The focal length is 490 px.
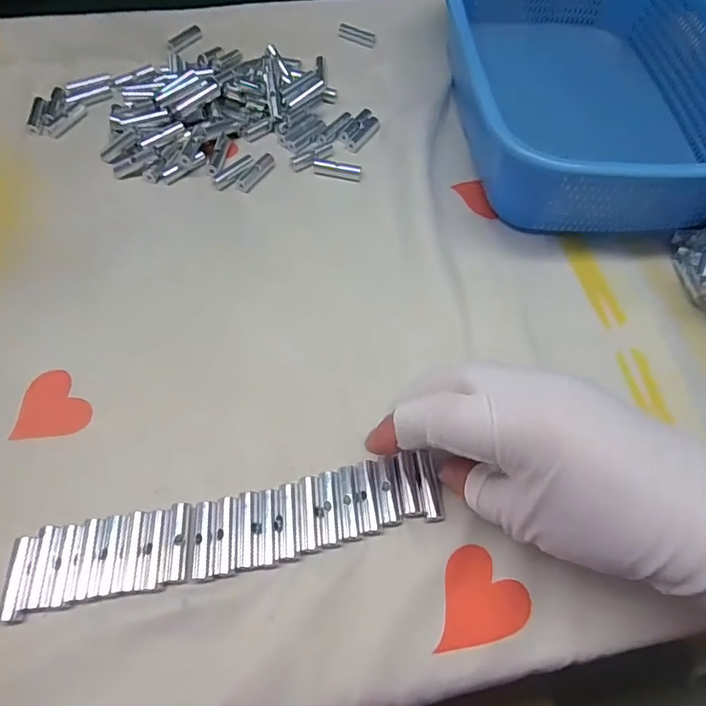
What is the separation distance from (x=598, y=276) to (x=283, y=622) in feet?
0.912

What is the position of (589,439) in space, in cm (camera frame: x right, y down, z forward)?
(9.1, 3.3, 19.0)

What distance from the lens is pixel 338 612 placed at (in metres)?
0.224

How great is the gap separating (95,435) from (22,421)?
0.129 ft

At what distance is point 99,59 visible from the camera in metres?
0.403

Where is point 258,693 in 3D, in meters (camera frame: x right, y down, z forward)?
(-0.040, 0.143, 0.207)

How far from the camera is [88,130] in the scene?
0.378 m

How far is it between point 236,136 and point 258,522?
287mm

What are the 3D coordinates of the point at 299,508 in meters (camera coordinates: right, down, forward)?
(-0.026, 0.076, 0.241)

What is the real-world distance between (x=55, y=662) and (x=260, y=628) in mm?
89

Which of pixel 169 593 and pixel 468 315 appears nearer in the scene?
pixel 169 593

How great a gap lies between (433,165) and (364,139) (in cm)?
5.9

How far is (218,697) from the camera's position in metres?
0.206

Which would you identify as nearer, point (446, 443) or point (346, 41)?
point (446, 443)

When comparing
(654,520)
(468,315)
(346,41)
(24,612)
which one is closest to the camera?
(654,520)

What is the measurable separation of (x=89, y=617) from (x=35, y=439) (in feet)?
0.315

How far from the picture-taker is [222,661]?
0.211 meters

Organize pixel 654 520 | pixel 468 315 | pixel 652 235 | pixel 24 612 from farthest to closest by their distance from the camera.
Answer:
pixel 652 235 > pixel 468 315 > pixel 24 612 > pixel 654 520

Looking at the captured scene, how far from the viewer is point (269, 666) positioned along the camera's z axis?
0.211m

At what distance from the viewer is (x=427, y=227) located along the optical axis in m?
0.332

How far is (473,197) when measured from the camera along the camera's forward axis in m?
0.353

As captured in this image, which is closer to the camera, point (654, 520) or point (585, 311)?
point (654, 520)

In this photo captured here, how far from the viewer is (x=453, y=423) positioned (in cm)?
19.4
